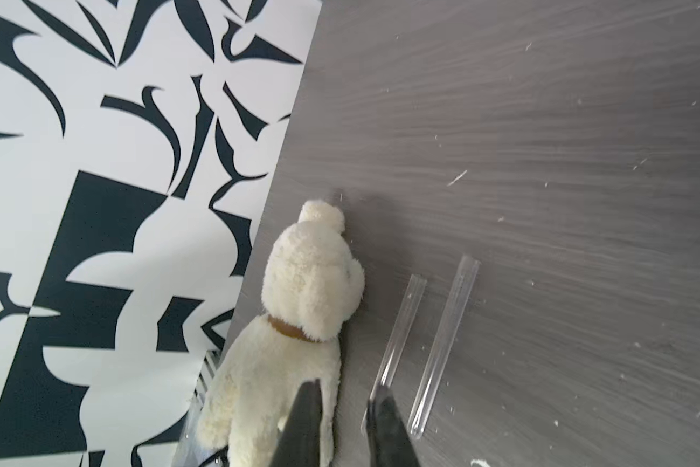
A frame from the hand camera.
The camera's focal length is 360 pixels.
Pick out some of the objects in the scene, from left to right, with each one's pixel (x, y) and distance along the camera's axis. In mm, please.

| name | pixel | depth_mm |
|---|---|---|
| clear plastic strip | [416, 287] | 356 |
| clear plastic strip | [464, 279] | 316 |

